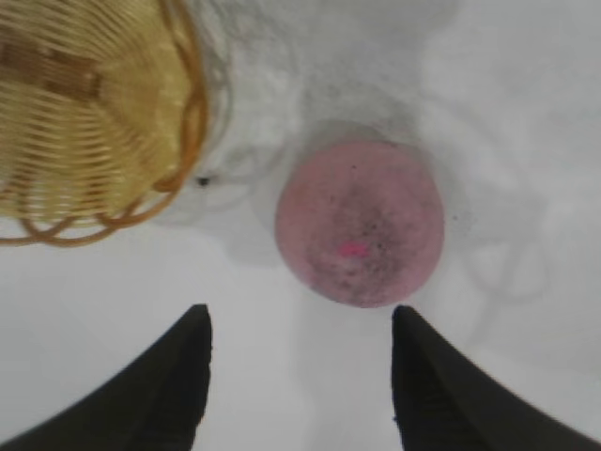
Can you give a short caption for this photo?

A rounded pink object sits on a pale surface near a woven basket, with two dark gripper fingers in the foreground.

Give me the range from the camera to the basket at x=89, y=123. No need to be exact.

191mm

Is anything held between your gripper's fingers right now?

No, your two dark fingers are open with nothing between them.

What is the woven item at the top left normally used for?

It is a basket, normally used for holding or carrying things.

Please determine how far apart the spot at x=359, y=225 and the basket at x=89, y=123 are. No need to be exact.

115mm

